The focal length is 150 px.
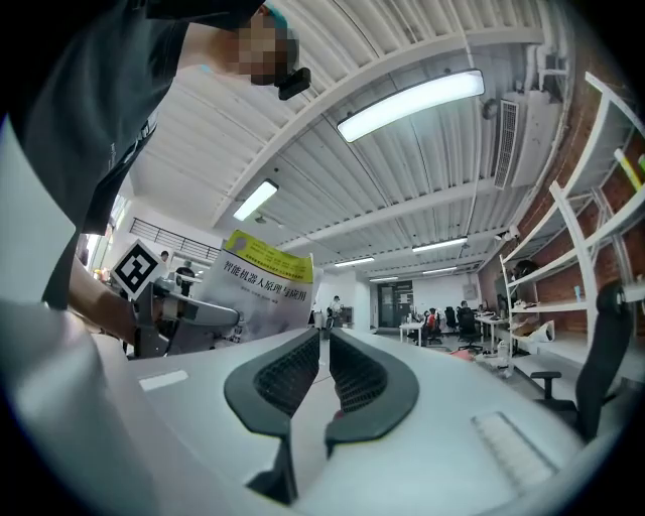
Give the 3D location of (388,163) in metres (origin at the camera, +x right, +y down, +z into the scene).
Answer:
(0.841, -1.188, 1.739)

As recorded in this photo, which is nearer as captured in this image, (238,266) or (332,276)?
(238,266)

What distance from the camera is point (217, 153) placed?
1.607 m

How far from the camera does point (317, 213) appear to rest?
290.0cm

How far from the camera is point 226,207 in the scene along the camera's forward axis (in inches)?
95.89

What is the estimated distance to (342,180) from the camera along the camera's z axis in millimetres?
2104

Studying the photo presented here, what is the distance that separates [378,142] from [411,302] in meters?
5.725

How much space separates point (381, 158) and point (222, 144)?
203.8 centimetres

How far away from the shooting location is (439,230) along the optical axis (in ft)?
9.989

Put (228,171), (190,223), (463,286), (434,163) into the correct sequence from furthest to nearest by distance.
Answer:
1. (463,286)
2. (190,223)
3. (228,171)
4. (434,163)

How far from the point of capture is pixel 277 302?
0.752 feet

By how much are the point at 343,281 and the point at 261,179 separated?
4.383 m

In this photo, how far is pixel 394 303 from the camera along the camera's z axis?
571.9 centimetres

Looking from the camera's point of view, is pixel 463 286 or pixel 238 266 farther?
pixel 463 286

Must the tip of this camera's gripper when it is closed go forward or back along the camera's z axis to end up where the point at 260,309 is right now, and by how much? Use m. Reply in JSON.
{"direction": "forward", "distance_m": 0.114}

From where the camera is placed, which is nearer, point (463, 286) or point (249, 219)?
point (249, 219)

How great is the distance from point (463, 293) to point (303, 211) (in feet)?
20.425

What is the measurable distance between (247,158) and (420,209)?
2672mm

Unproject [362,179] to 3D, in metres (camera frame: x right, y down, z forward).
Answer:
(0.551, -1.080, 2.044)

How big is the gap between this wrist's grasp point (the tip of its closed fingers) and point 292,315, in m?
0.137

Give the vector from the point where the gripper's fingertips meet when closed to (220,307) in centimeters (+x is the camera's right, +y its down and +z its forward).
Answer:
(-13.8, 2.1, 7.6)

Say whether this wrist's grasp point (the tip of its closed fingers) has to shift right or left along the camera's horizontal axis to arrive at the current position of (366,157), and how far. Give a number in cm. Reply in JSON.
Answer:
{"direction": "right", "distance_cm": 53.7}

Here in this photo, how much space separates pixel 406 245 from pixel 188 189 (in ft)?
17.239

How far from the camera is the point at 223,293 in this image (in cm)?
20.6

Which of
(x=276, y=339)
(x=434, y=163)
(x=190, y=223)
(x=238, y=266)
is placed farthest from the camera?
(x=190, y=223)

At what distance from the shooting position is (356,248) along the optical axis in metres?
4.390

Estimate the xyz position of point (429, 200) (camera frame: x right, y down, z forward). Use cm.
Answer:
(165.2, -85.3, 203.6)
